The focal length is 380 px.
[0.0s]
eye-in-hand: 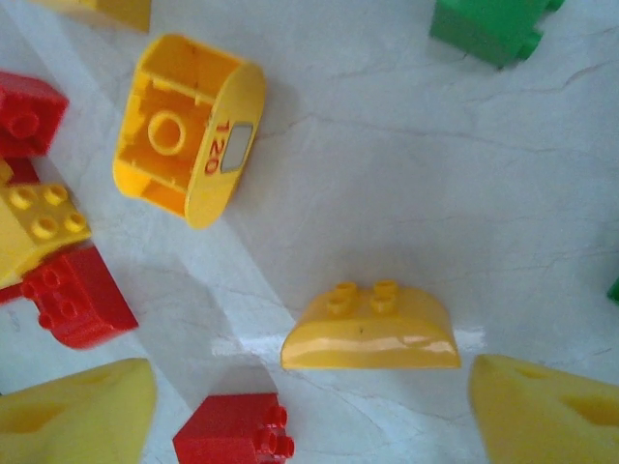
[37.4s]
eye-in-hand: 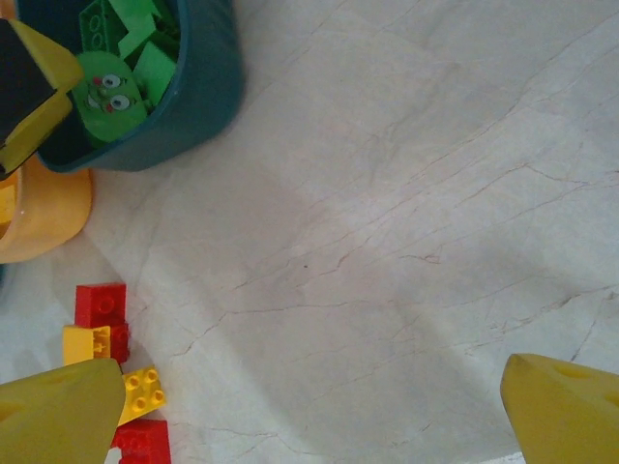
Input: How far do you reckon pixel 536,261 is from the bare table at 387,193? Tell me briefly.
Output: Estimated: 8.2 centimeters.
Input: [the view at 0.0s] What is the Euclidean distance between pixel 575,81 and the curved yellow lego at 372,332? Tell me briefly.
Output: Roughly 10.9 centimeters.
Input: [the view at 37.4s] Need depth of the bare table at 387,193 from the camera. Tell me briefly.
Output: Somewhere near 21.7 centimeters.
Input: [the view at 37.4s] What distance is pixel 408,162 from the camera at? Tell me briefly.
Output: Maybe 21.2 centimeters.
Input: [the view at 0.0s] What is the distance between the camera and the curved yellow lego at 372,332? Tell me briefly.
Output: Approximately 12.9 centimeters.
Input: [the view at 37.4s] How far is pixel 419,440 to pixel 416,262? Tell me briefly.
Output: Around 9.6 centimeters, point to point.
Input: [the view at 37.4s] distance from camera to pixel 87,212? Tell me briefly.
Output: Close to 33.3 centimeters.
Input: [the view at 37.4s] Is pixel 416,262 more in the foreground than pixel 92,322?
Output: yes
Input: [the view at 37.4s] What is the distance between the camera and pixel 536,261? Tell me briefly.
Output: Its depth is about 18.2 centimeters.
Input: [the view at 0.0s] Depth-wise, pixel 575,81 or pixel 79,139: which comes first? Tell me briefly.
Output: That would be pixel 575,81.
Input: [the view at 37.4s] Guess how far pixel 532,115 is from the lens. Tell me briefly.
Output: Estimated at 18.5 centimeters.
